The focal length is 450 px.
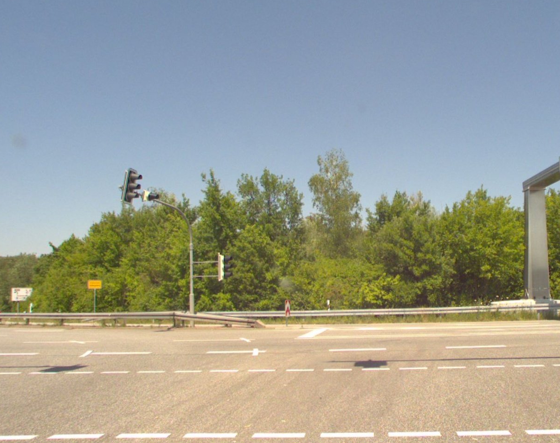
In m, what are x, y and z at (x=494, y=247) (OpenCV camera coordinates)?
(12.17, 1.35, 23.84)

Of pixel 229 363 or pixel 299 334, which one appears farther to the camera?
pixel 299 334

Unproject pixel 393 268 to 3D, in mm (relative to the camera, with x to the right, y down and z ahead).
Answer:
(6927, 2715, 26264)

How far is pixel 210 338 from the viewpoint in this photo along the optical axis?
1633 cm

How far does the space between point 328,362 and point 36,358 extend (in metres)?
7.29

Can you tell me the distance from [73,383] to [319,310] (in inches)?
837

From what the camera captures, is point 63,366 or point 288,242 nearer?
point 63,366

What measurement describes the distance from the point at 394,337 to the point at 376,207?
19.1 m

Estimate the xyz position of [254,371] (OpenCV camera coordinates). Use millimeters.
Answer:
(-432, 2723, 8282)

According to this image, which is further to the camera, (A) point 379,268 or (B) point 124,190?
(A) point 379,268

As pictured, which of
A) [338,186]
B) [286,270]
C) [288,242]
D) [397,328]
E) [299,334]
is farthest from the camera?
[338,186]

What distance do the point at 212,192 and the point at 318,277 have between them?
9.11 meters

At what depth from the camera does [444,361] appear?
26.7 ft

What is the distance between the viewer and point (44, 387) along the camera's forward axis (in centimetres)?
759

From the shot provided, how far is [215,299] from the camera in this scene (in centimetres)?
3196

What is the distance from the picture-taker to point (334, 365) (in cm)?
843

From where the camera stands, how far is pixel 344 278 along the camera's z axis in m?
31.4

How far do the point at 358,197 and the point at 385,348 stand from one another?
95.7 ft

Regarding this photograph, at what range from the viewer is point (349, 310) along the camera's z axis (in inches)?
980

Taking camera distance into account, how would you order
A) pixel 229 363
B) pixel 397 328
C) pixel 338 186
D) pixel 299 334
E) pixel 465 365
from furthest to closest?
pixel 338 186 → pixel 397 328 → pixel 299 334 → pixel 229 363 → pixel 465 365

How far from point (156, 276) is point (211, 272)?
939cm

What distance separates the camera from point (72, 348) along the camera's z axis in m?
14.3

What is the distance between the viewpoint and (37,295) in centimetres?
5555
